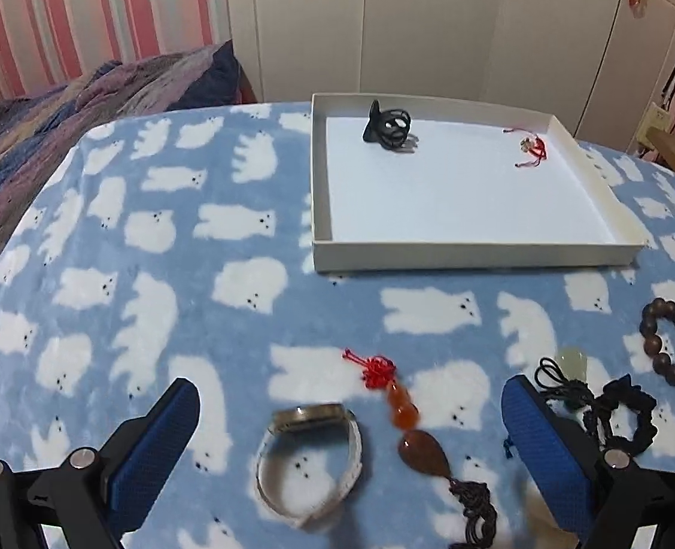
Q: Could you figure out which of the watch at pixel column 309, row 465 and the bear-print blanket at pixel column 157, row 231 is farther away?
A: bear-print blanket
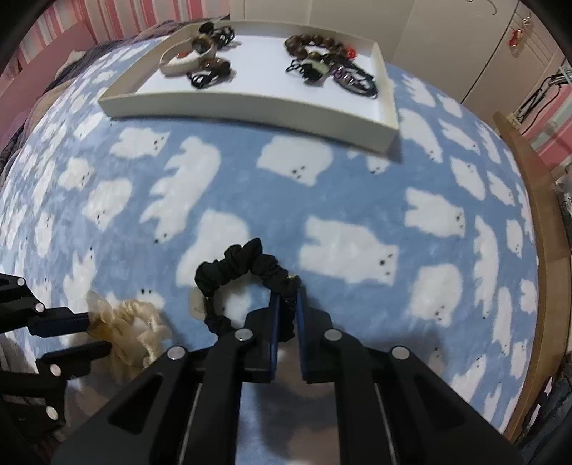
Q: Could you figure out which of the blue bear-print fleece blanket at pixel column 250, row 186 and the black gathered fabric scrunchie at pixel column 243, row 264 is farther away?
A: blue bear-print fleece blanket
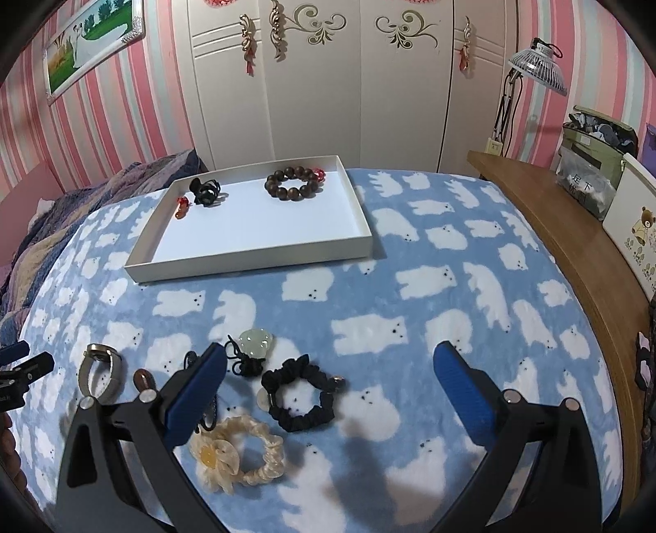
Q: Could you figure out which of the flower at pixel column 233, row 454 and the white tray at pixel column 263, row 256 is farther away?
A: white tray
